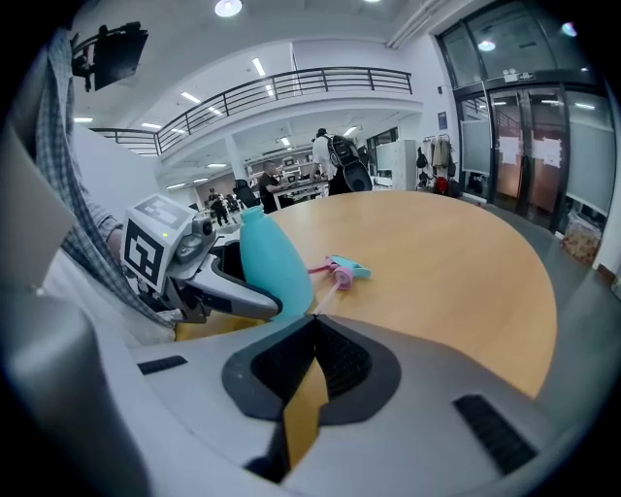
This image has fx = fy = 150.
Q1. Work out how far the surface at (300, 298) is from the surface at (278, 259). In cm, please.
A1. About 5.2 centimetres apart.

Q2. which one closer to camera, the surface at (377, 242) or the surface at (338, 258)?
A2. Looks like the surface at (338, 258).

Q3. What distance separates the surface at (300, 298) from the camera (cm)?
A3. I'd estimate 15.5 centimetres.

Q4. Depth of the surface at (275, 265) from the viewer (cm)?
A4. The depth is 13.7 centimetres.

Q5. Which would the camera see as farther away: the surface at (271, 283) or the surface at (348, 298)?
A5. My answer is the surface at (348, 298).

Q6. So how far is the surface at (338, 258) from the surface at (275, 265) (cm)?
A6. 12.0 centimetres

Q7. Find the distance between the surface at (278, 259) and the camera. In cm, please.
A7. Looks like 13.9 centimetres.

